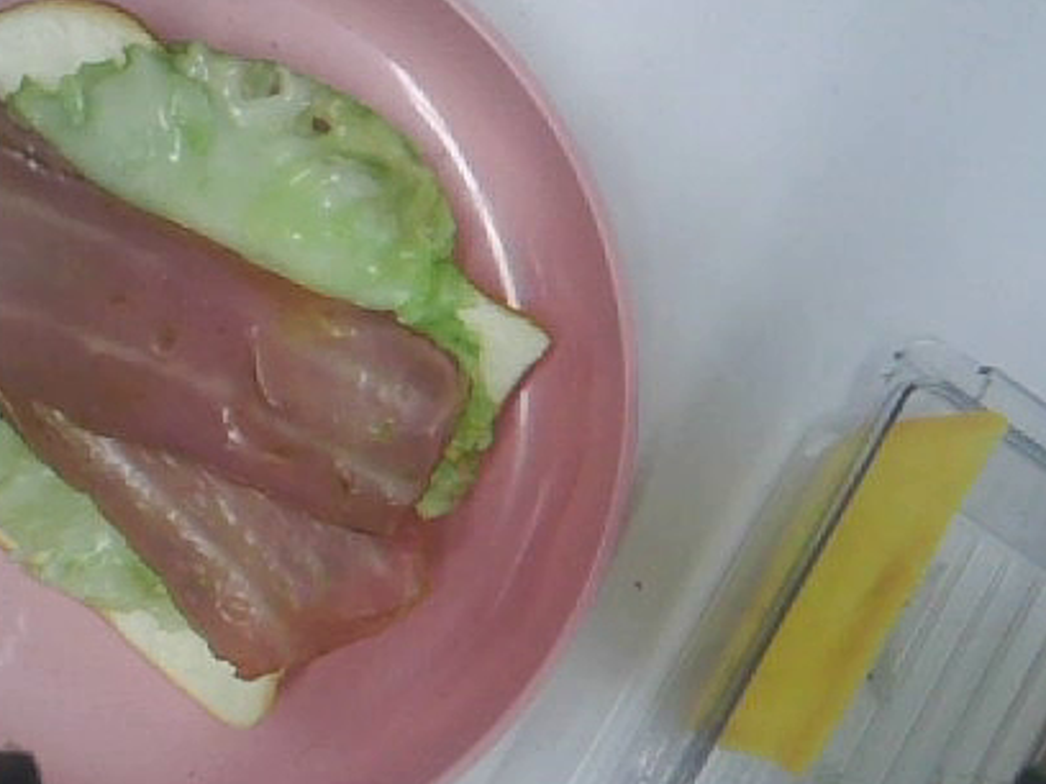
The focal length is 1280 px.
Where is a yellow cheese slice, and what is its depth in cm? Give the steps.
Position in the image: (870, 567)
Edges: (764, 756), (955, 416)
Span in the image = √((955 - 764)² + (756 - 416)²) = 390 px
Physical span ≈ 7.7 cm
Depth = focal length × physical span / span in the image = 1280 × 7.7 / 390 = 25.3 cm
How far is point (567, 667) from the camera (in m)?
0.308
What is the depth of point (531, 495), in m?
0.293
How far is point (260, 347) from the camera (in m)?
0.255
